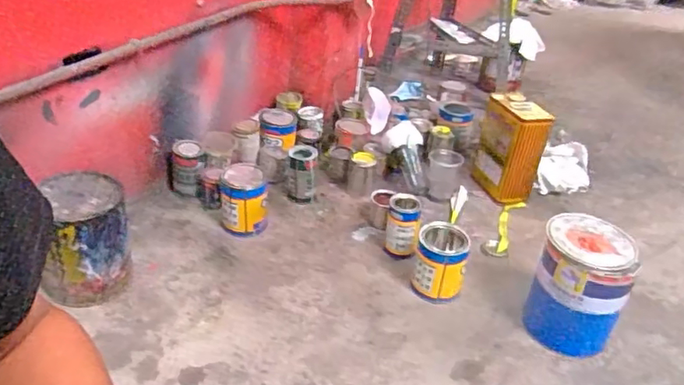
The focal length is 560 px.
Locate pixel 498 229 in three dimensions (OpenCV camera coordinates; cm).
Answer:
(37.9, 8.9, 134.4)

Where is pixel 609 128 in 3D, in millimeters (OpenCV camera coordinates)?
(883, -212, 1840)

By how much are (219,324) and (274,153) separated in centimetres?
52.2

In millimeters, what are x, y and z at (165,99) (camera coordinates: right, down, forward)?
(-392, -207, 1237)

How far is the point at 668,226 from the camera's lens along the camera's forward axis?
4.541 feet

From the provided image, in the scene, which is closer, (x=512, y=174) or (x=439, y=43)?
(x=512, y=174)

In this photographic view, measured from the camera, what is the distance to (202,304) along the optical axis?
1075 mm

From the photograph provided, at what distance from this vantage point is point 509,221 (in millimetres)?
1361

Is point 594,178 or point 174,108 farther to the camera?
point 594,178

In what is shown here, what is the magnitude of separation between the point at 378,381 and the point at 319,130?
2.541ft

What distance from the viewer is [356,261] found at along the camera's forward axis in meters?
1.217

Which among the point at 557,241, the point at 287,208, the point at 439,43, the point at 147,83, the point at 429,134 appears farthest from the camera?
the point at 439,43

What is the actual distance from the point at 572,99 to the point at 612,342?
117.8 centimetres

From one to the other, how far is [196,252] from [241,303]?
0.176 metres

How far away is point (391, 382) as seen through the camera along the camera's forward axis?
0.962 meters

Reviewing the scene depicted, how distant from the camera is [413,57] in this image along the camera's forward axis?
2.222 m

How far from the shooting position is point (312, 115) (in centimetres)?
156.7

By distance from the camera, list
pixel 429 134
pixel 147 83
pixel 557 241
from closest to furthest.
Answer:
pixel 557 241 < pixel 147 83 < pixel 429 134

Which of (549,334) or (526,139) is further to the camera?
(526,139)

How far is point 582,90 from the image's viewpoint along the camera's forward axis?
209.0cm

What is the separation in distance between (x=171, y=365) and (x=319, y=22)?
934 mm

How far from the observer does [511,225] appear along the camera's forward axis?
1352mm

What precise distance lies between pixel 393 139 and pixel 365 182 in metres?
0.131
